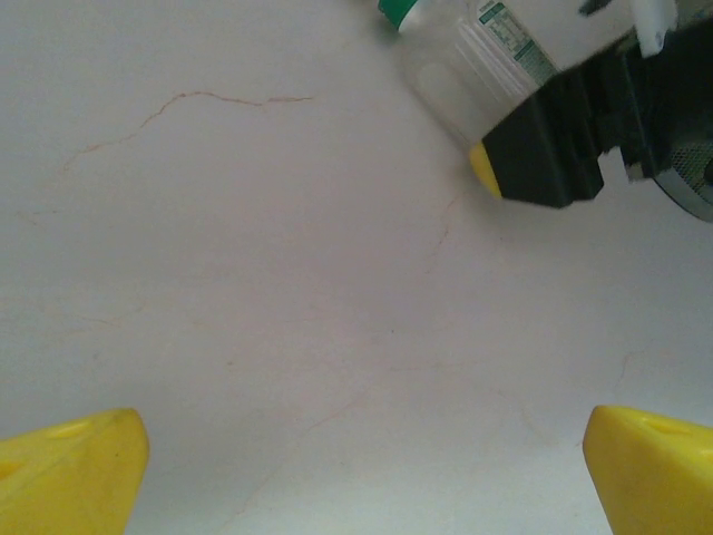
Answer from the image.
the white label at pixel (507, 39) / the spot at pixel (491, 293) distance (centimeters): 14.4
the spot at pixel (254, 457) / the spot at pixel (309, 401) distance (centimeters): 3.2
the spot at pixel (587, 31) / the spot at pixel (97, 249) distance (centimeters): 44.9
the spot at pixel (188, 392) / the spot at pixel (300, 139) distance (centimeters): 13.6
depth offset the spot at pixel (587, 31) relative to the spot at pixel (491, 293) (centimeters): 14.5
